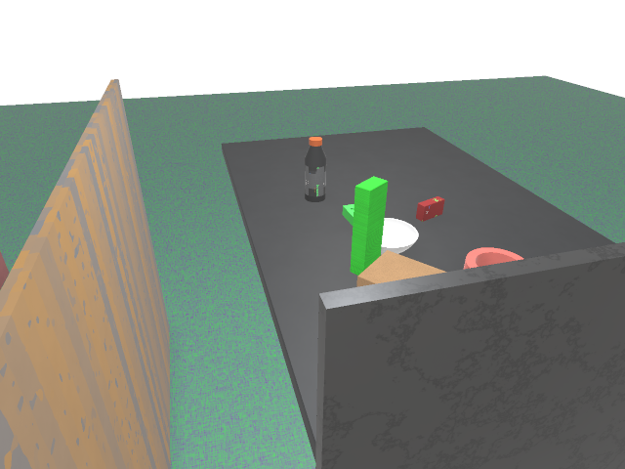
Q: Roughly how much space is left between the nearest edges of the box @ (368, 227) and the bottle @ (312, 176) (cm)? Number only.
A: 26
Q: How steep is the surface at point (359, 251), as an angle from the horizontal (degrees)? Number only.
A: 89
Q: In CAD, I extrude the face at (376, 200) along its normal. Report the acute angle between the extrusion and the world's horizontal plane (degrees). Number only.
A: 0
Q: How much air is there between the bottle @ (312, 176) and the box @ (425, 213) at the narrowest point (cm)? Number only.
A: 22
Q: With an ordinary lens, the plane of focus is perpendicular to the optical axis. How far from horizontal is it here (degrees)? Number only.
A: 60
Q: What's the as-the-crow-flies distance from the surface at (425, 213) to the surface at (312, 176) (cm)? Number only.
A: 27
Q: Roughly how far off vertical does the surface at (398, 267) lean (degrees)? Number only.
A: 90
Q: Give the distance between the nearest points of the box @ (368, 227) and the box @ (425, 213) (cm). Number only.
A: 21
